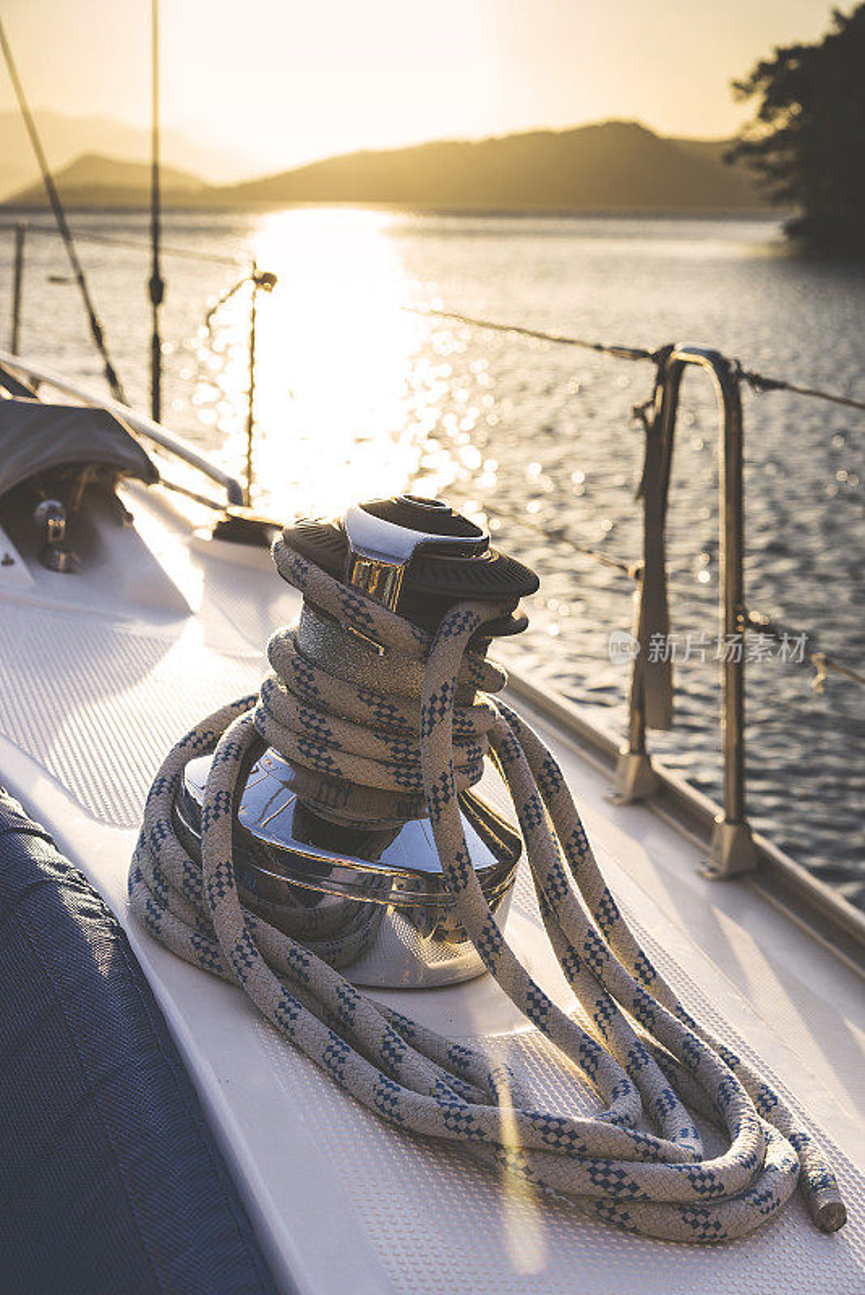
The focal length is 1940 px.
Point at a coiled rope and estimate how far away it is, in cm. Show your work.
Location: (572, 910)
Edge pixels: (242, 701), (747, 1231)
Size in pixels = √((747 − 242)² + (1231 − 701)²) = 732 px
True size ≈ 29.0 cm
Distance from the camera = focal length × true size / size in pixels = 1940 × 29.0 / 732 = 76.9 cm
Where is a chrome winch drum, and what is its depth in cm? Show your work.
Location: (373, 860)
Edge pixels: (349, 976), (407, 496)
Size in pixels = √((407 − 349)² + (976 − 496)²) = 483 px
True size ≈ 19.7 cm
Distance from the camera = focal length × true size / size in pixels = 1940 × 19.7 / 483 = 79.1 cm
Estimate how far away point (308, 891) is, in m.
0.78
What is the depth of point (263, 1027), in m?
0.76
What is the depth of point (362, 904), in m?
0.79
